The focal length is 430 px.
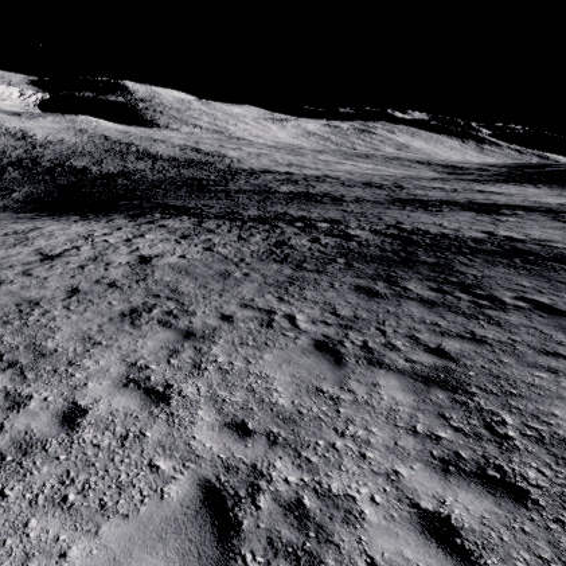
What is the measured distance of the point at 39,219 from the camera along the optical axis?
102ft

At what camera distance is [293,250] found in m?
16.8

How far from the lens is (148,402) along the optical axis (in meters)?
5.60

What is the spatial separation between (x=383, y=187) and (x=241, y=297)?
45.2 m

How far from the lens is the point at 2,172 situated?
67.3 meters

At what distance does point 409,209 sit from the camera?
3142cm

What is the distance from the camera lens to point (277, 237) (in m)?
20.1

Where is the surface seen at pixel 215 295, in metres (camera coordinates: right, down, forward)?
(-1.68, 0.28, 10.61)

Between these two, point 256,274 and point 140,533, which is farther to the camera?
point 256,274

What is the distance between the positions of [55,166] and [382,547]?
84.3 meters

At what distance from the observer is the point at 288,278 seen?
41.0 feet

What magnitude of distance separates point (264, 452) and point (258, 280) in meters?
7.72

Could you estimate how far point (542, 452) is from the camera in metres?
5.10

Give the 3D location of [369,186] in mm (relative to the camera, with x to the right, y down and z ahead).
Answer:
(10587, -12099, 53297)

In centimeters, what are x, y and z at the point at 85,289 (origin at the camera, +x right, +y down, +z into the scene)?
(-489, 15, 1047)

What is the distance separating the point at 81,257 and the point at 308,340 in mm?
9842

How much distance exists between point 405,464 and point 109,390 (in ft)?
12.6

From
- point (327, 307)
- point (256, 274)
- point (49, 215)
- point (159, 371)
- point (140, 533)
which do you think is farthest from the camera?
point (49, 215)

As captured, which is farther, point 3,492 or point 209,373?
point 209,373

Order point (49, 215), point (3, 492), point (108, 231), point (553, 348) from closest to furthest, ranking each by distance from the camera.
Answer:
point (3, 492), point (553, 348), point (108, 231), point (49, 215)

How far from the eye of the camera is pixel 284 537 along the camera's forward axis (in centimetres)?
373

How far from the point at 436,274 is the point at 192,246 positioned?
9336mm

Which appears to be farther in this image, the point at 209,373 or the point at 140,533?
the point at 209,373
